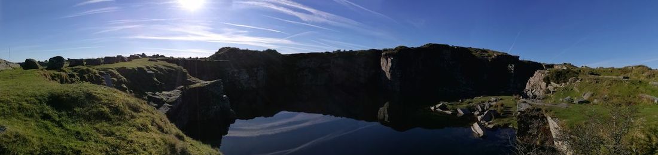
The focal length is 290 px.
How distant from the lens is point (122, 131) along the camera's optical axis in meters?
20.3

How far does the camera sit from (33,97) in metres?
19.7

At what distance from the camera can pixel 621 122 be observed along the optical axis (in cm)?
1944

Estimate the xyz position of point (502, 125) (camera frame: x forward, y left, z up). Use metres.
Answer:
(42.78, -25.58, -7.04)

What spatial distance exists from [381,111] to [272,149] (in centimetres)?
3015

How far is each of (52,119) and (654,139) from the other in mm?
37761

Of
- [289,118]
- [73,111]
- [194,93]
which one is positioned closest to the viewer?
[73,111]

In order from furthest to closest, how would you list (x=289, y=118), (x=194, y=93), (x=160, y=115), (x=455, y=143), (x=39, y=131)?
(x=289, y=118) → (x=194, y=93) → (x=455, y=143) → (x=160, y=115) → (x=39, y=131)

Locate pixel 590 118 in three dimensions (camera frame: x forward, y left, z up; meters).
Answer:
(23.89, -21.46, -3.39)

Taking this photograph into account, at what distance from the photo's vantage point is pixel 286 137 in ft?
139

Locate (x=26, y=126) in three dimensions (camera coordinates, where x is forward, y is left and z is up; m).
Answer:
(16.28, 16.97, -2.75)

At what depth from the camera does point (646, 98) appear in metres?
27.9

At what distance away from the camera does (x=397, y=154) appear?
34.7 metres

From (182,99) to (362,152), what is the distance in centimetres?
2776

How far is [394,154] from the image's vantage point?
3494 centimetres

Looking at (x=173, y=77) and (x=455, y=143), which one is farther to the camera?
(x=173, y=77)

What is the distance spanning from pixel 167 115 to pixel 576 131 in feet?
128

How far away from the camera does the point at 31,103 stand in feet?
62.1

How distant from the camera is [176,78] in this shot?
5038 cm

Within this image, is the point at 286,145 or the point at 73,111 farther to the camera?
the point at 286,145

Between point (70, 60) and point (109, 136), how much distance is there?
87.2 ft

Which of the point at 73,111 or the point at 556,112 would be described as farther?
the point at 556,112

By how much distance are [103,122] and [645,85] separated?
50.5 m
